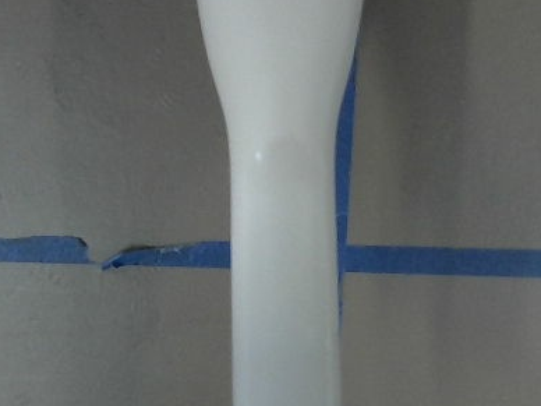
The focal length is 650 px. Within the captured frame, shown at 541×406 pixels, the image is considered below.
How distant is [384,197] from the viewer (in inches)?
8.45

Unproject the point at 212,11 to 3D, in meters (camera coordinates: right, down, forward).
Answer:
(-0.014, -0.047, 0.158)

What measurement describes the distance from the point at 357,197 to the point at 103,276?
91 mm

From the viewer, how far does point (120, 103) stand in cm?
20.7

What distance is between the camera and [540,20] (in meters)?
0.203

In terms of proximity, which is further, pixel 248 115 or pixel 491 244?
pixel 491 244

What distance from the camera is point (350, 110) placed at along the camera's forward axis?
0.679 ft

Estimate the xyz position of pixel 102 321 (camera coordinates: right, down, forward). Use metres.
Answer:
(-0.060, 0.042, 0.226)

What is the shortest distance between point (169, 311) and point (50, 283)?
1.68 inches

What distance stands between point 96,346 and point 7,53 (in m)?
0.104

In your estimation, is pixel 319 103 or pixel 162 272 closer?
pixel 319 103

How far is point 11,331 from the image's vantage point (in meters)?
0.226

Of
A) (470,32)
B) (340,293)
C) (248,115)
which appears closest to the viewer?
(248,115)

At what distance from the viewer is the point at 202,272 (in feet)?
0.726

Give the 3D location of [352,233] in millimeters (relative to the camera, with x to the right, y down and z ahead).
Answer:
(27, 10, 218)

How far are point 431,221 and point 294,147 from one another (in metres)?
0.081

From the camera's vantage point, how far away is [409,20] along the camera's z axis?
7.93 inches

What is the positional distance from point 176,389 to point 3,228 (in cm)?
8.4

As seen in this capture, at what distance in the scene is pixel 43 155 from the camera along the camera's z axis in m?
0.211

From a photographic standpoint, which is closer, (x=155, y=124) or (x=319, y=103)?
(x=319, y=103)

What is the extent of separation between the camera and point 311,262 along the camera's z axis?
155 mm

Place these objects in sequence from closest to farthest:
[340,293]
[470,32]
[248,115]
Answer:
[248,115] < [470,32] < [340,293]

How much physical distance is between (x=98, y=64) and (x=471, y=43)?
0.382 ft
